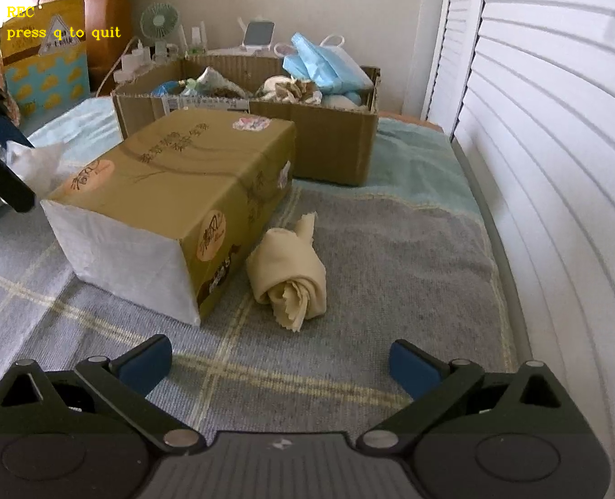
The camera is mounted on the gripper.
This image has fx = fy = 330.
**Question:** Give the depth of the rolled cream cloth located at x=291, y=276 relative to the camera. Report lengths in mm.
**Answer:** 150 mm from the camera.

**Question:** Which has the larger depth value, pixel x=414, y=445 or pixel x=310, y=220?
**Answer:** Pixel x=310, y=220, by depth.

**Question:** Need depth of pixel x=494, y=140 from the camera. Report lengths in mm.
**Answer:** 281 mm.

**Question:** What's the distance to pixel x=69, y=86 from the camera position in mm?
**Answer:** It's about 662 mm away.

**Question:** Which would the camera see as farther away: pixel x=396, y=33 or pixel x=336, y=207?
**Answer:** Pixel x=396, y=33 is further.

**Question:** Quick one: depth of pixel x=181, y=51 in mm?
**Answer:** About 756 mm.

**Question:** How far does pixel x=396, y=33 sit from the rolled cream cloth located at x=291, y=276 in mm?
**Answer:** Estimated: 878 mm.

